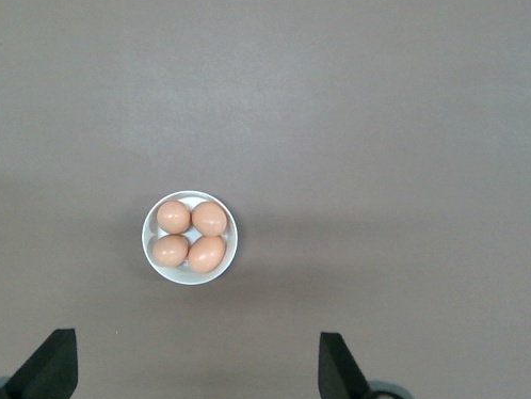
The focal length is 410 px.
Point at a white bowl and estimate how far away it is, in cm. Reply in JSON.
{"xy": [181, 274], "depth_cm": 53.4}
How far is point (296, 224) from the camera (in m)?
0.56
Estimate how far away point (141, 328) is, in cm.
57.4
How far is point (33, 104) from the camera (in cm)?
54.3
